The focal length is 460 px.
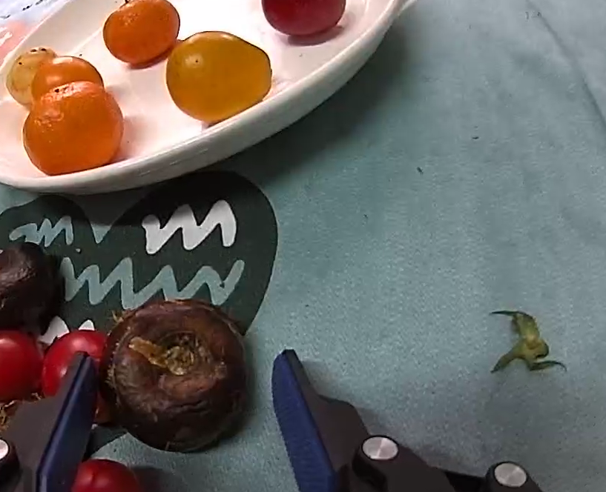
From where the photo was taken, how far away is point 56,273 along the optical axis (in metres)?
0.172

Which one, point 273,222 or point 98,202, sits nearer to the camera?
point 273,222

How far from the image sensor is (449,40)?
0.198m

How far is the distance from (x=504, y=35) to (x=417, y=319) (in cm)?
14.8

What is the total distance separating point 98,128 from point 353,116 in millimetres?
105

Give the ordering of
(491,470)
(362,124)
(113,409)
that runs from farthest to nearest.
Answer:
(362,124) > (113,409) > (491,470)

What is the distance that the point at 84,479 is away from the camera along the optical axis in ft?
0.319

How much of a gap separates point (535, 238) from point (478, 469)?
7.1 cm

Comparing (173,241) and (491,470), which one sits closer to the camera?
(491,470)

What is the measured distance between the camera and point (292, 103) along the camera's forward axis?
14.6cm

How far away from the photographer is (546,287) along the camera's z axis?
4.90 inches

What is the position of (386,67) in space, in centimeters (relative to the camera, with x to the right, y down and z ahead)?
(4.1, -8.0, 19.5)

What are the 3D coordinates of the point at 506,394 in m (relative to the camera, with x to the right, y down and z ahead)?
(0.058, 0.039, 0.112)

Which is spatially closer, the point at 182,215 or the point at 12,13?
the point at 182,215

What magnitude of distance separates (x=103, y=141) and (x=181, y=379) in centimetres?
11.2

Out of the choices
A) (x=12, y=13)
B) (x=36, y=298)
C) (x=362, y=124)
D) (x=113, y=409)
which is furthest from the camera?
(x=12, y=13)

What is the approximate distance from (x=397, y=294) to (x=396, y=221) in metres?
0.027

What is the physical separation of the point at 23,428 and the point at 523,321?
13.0 centimetres

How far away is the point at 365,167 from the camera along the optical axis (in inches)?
6.53

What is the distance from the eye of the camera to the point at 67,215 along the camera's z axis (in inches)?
7.40

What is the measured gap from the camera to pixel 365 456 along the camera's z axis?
79mm

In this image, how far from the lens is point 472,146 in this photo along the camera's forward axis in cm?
15.9

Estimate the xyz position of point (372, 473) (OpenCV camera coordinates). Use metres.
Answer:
(0.015, 0.041, 0.076)
